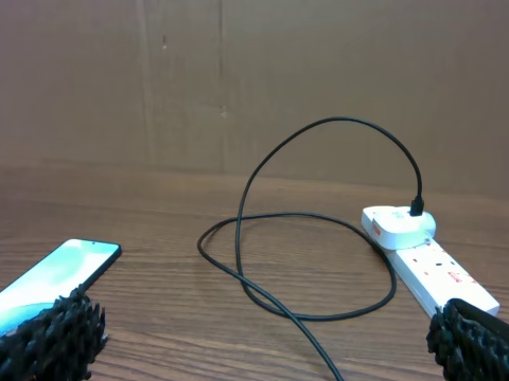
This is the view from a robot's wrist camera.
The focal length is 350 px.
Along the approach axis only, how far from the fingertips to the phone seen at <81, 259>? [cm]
25.0
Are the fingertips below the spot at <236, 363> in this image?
no
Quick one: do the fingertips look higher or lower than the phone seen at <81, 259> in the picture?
lower
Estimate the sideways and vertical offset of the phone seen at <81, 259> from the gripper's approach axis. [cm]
left 22.4, then down 16.6
